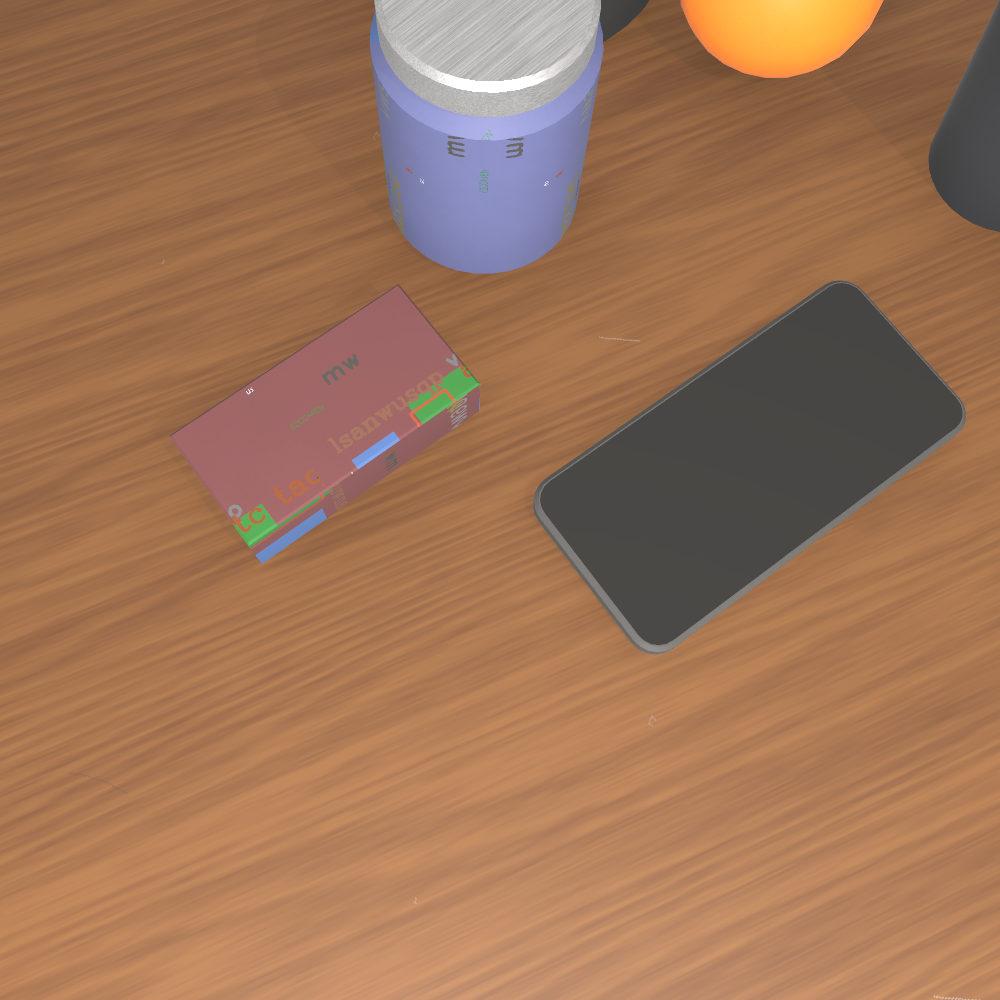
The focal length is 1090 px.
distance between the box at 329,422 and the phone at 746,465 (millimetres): 142
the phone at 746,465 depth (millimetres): 376
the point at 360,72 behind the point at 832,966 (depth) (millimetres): 90
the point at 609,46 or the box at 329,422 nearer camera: box at 329,422
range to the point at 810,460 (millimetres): 377
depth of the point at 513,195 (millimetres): 350
